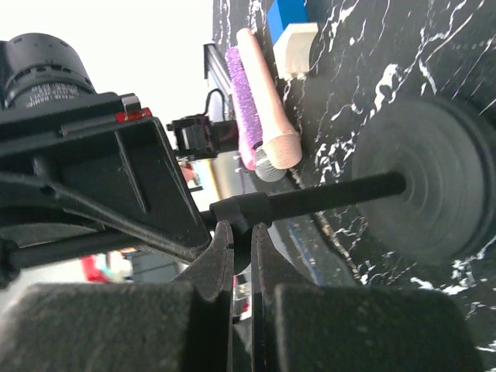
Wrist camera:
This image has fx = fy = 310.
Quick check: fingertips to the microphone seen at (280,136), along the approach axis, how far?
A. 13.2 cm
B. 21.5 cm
B

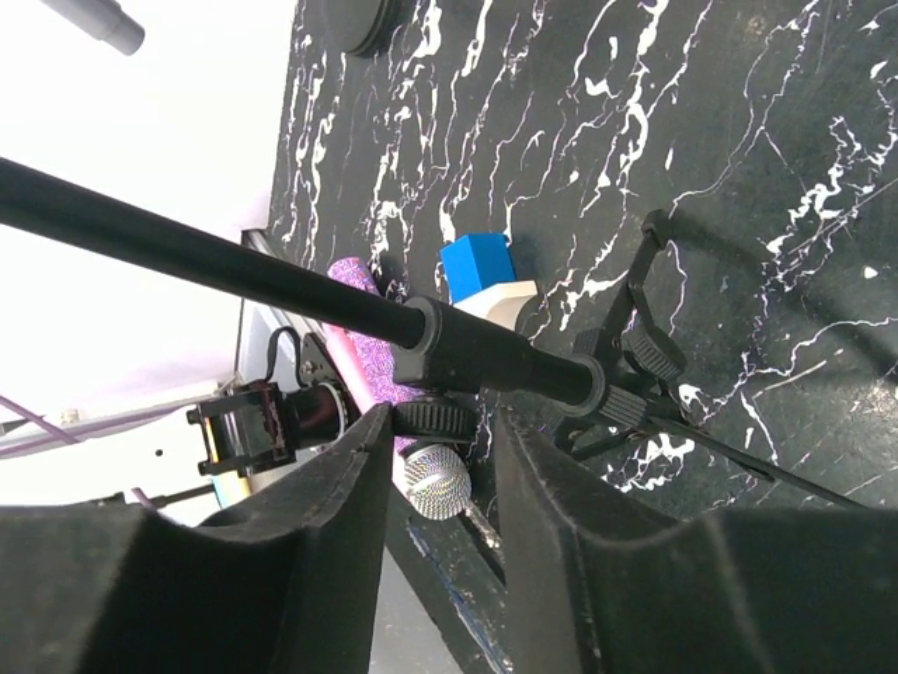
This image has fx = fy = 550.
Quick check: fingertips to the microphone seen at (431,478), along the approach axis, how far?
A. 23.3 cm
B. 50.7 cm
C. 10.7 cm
C

